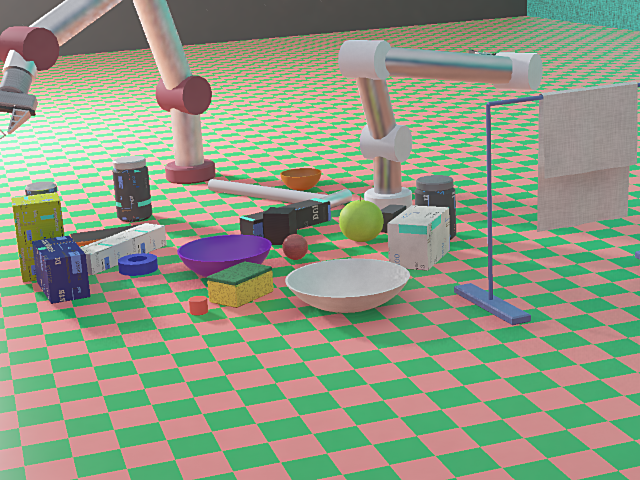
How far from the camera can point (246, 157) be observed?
8.882ft

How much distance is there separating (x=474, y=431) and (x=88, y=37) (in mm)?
4251

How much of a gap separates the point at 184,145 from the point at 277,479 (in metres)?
1.416

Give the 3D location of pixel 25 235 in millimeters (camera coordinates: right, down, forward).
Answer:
(-474, -7, 1818)

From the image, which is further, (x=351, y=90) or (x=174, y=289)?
(x=351, y=90)

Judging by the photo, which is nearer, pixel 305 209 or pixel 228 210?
pixel 305 209

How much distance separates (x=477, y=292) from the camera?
1630 mm

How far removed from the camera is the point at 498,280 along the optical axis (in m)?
1.715

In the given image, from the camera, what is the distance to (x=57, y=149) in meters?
2.938

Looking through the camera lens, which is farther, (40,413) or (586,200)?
(586,200)

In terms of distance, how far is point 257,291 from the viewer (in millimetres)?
1688

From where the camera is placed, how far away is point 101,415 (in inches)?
51.88

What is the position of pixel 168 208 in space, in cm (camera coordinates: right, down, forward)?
(-30.4, -6.3, 226.2)

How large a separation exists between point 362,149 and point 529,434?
0.999 m

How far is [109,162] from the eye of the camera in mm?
2738

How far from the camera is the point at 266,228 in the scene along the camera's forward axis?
1963 millimetres

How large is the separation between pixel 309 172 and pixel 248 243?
55.0 centimetres

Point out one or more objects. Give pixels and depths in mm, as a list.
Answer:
- ball (295, 247): 1850 mm
- box (419, 237): 1770 mm
